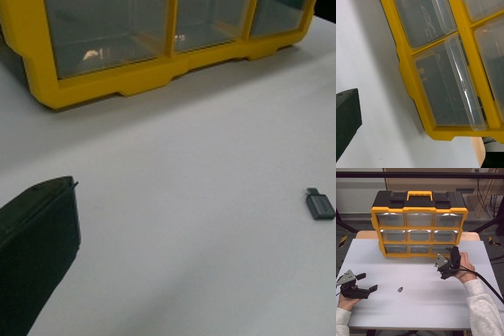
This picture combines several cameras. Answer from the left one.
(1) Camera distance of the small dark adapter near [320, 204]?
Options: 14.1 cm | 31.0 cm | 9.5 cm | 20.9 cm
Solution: 20.9 cm
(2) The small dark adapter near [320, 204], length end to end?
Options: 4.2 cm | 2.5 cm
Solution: 2.5 cm
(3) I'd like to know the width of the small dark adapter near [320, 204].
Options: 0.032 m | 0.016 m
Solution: 0.016 m
